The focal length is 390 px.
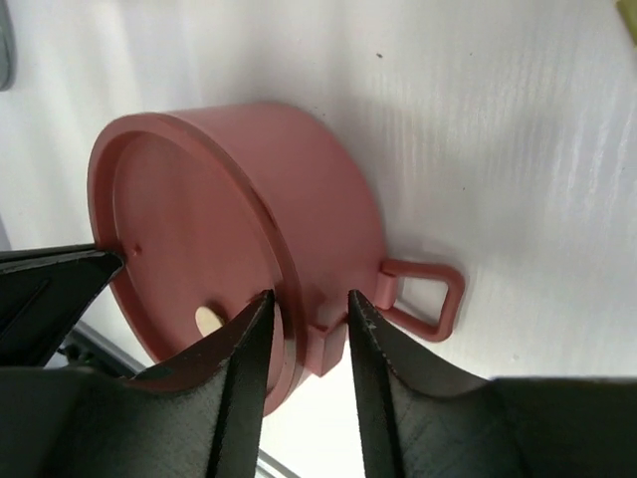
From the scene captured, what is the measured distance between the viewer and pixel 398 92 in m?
0.159

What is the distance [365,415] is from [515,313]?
0.307 feet

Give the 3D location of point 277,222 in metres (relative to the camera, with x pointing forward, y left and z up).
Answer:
(0.133, 0.014, 0.007)

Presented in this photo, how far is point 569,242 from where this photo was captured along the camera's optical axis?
0.458 ft

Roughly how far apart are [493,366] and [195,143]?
0.156 m

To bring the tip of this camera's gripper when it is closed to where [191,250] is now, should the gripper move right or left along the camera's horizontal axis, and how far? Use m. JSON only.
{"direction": "left", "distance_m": 0.056}

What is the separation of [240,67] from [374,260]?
0.406 ft

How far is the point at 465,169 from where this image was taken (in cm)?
15.3

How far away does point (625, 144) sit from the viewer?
121mm

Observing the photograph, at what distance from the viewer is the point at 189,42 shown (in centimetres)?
21.9

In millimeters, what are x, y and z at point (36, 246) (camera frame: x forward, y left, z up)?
(513, 375, -6)

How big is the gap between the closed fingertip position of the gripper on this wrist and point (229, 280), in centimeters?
4.1

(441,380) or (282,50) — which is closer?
(441,380)

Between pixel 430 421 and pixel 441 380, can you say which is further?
pixel 441 380

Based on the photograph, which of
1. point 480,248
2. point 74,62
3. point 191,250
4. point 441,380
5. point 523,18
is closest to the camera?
point 441,380

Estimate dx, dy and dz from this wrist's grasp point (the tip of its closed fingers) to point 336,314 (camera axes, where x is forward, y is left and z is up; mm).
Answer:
(4, -11, -8)

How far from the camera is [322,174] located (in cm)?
16.0

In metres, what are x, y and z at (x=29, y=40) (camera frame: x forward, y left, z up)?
(0.332, 0.248, 0.173)

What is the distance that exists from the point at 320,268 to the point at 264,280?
0.94 inches

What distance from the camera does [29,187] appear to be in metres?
0.453

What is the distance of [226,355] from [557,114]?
129 millimetres

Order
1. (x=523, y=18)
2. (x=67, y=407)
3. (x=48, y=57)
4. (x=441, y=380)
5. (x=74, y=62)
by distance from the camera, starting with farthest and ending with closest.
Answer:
(x=48, y=57), (x=74, y=62), (x=523, y=18), (x=441, y=380), (x=67, y=407)

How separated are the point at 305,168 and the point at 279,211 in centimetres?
2.8

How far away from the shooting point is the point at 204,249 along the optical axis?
17.5 cm

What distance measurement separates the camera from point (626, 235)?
0.129m

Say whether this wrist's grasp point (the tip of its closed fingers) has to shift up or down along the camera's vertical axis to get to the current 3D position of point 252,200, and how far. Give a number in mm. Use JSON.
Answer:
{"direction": "up", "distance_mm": 34}
